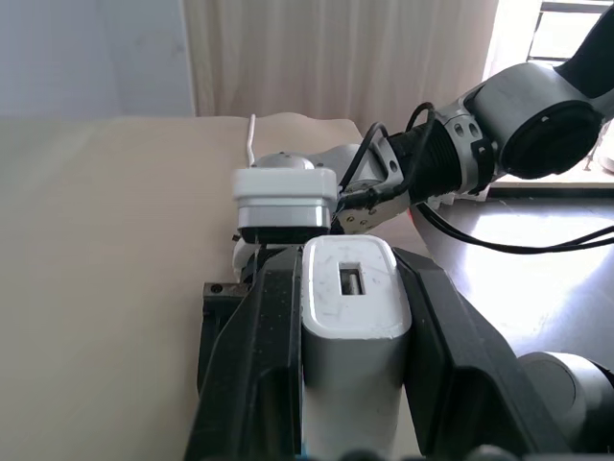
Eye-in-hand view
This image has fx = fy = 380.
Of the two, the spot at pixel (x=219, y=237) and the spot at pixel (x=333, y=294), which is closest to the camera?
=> That's the spot at pixel (x=333, y=294).
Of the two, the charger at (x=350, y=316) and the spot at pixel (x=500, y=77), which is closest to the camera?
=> That's the charger at (x=350, y=316).
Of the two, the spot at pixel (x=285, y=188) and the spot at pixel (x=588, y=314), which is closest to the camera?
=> That's the spot at pixel (x=285, y=188).
